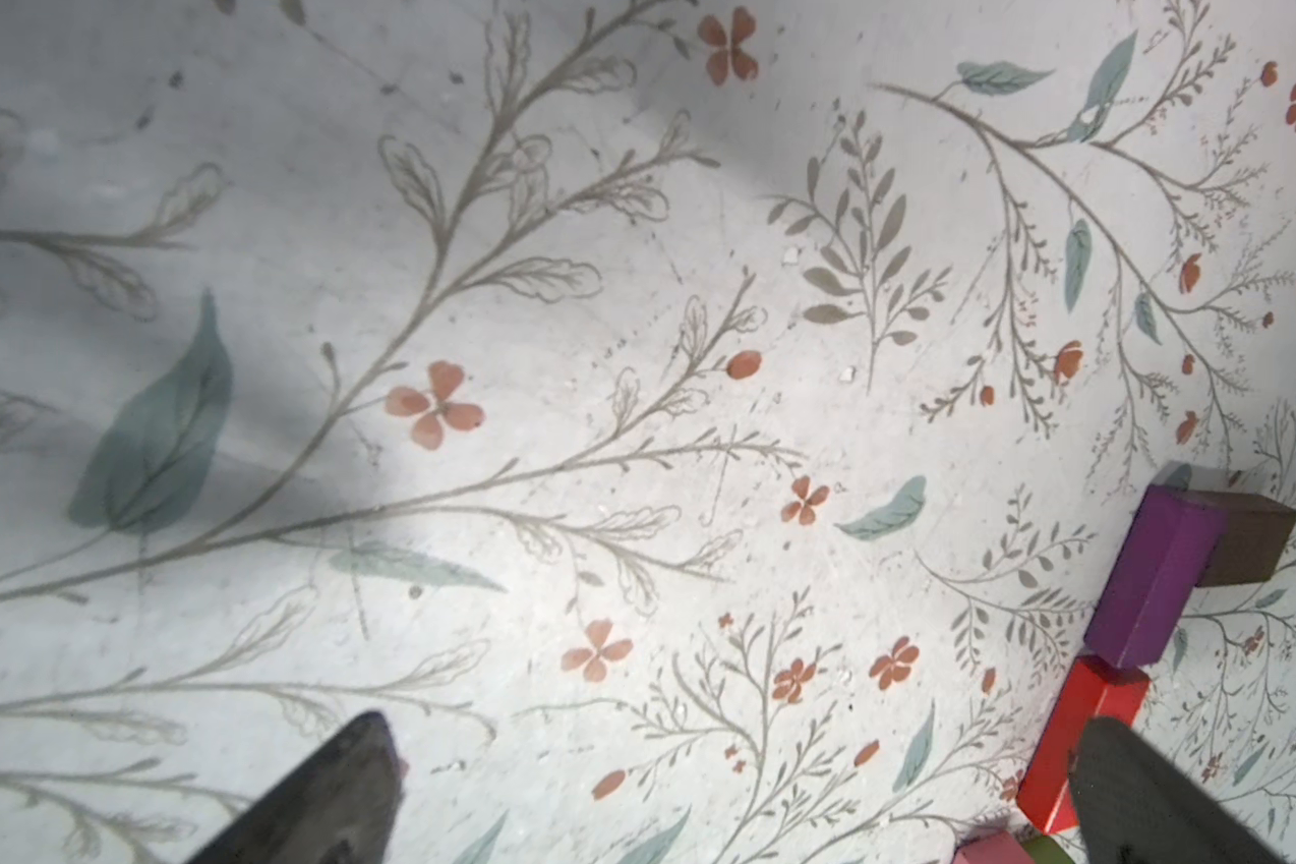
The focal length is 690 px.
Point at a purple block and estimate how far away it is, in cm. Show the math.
Pixel: (1172, 534)
Endpoints: (1109, 664), (1189, 503)
Apparent size = √((1189 − 1109)² + (664 − 503)²) = 180 px
Actual size ≈ 5.9 cm
Depth = focal length × actual size / apparent size = 690 × 5.9 / 180 = 22.6 cm
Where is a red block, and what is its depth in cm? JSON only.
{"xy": [1104, 691], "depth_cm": 23.6}
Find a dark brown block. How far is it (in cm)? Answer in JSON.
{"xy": [1246, 556], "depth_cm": 25.3}
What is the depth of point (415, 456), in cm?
11.4
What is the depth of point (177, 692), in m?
0.108
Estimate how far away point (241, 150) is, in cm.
9.1
